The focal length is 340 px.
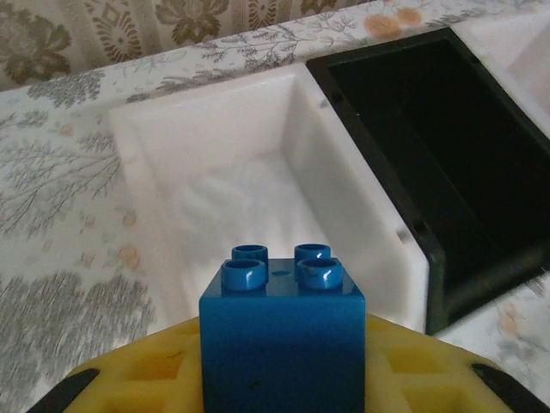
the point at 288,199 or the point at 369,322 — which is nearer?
the point at 369,322

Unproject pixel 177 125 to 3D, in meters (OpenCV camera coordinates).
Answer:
(-0.061, -0.049, 0.202)

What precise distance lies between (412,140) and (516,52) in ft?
0.453

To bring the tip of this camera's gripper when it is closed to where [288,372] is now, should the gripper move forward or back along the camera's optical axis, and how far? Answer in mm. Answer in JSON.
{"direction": "back", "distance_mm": 28}

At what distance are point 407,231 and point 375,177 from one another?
3.4 cm

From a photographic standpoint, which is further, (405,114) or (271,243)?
(405,114)

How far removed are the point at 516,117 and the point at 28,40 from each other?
36.3cm

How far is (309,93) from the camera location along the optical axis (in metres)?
0.208

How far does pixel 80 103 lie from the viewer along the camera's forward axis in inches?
10.73

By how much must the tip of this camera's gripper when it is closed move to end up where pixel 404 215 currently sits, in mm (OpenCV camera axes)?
(63, -30, 79)

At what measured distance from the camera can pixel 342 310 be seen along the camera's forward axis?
6.4 centimetres

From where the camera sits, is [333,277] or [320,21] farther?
[320,21]

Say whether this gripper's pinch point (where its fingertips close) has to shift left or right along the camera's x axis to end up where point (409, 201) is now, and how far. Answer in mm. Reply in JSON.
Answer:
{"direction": "right", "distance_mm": 67}

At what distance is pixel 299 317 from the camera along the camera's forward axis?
0.211 ft

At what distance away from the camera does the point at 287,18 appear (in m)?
0.359

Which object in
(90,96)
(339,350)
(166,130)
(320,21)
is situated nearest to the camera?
(339,350)

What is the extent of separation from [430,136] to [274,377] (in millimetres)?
273

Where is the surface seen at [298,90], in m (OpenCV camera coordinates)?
(0.013, -0.075, 0.216)

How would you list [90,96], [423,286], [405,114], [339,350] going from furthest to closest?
1. [405,114]
2. [90,96]
3. [423,286]
4. [339,350]

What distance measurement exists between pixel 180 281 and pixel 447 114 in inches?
9.43

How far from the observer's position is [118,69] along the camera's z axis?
293mm

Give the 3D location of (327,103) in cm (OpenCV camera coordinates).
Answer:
(3.0, -6.2, 20.1)

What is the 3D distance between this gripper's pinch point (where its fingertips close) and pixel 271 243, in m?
0.146

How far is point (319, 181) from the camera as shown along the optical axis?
230 millimetres

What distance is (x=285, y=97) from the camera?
225mm

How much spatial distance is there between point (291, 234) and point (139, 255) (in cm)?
10.6

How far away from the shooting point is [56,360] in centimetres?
19.5
